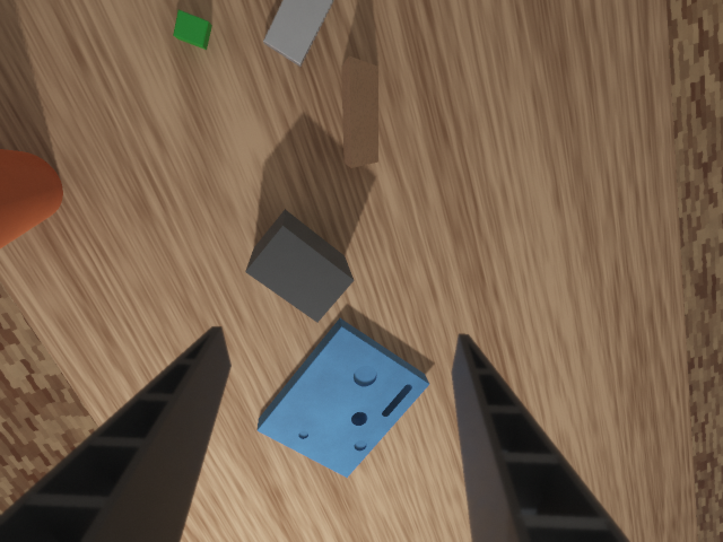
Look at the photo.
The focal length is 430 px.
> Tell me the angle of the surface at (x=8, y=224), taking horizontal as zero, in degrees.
83 degrees
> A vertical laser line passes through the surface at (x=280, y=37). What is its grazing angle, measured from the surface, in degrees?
90 degrees
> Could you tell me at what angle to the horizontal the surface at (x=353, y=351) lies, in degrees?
0 degrees
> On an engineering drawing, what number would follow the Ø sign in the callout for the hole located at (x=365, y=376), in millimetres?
25 millimetres
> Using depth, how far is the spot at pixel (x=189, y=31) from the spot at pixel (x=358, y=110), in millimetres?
144 millimetres
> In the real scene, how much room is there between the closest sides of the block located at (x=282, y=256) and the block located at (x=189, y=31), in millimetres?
144 millimetres
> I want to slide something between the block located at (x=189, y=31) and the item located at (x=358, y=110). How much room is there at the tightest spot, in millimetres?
108 millimetres
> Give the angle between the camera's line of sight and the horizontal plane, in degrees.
70 degrees
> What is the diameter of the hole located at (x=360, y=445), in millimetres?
14 millimetres
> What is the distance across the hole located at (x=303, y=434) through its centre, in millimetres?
11 millimetres
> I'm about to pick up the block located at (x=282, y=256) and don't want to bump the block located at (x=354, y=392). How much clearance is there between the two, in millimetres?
39 millimetres
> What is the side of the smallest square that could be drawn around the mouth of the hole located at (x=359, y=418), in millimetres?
18 millimetres
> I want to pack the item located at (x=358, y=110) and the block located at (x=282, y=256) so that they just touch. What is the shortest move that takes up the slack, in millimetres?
68 millimetres
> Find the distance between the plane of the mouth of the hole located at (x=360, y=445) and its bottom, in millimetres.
4 millimetres
